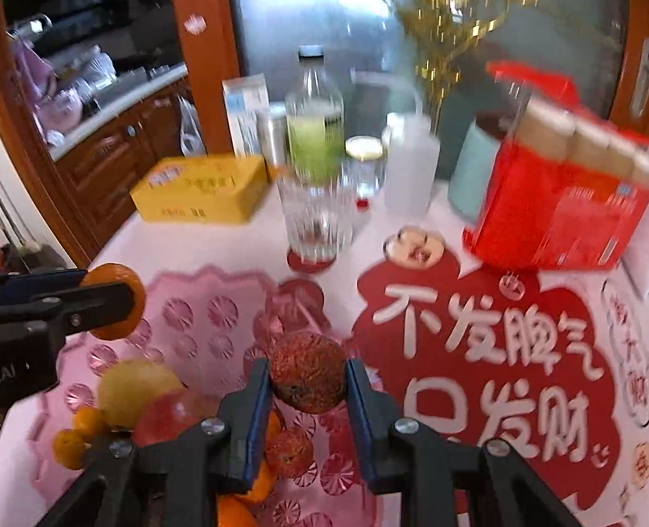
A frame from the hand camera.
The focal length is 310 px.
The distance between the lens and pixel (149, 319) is 23.8 cm.
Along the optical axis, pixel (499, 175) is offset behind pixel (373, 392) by 18.0 cm.
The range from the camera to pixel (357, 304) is 30.3 cm.
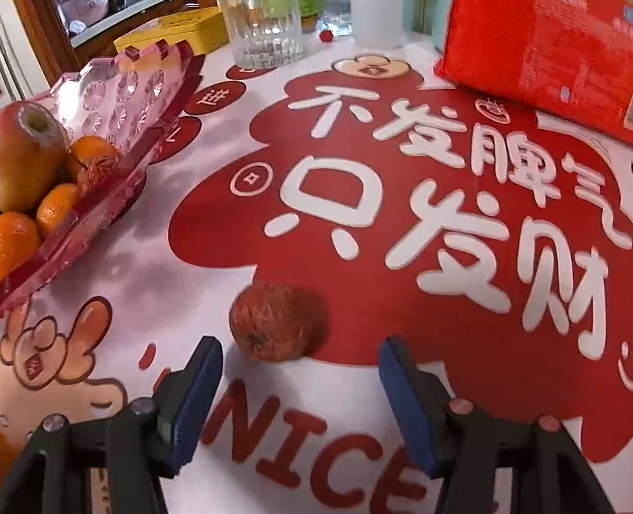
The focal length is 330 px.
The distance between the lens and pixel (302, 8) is 32.0 cm.
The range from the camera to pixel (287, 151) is 20.3 cm.
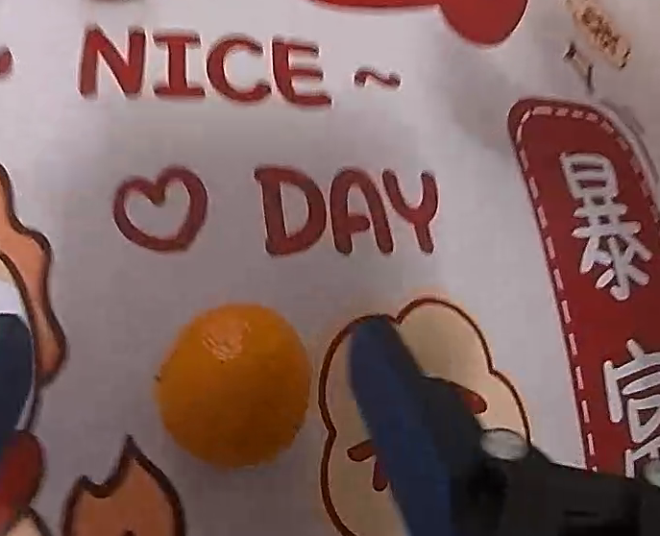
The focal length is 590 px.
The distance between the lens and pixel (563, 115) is 26.7 cm.
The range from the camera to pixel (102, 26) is 19.0 cm.
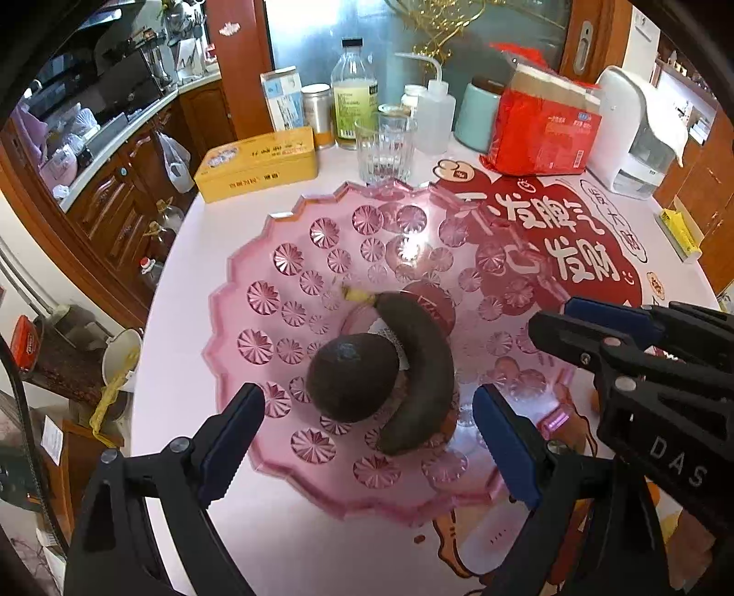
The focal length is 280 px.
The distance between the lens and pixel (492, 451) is 8.9 cm.
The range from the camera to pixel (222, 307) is 19.1 cm.
